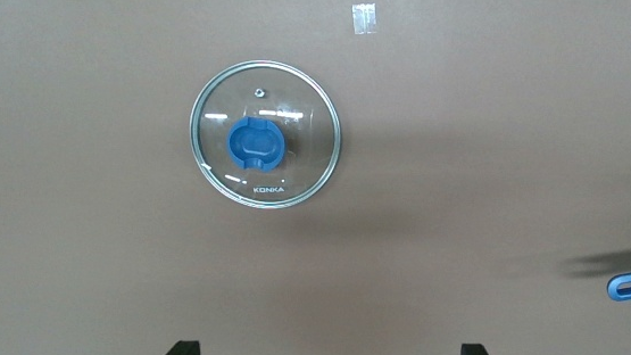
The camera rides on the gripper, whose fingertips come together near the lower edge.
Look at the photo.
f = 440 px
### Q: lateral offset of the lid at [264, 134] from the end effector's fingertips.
9.0 cm left

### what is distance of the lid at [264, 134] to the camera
~45.6 cm

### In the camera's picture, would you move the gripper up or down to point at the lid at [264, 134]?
up

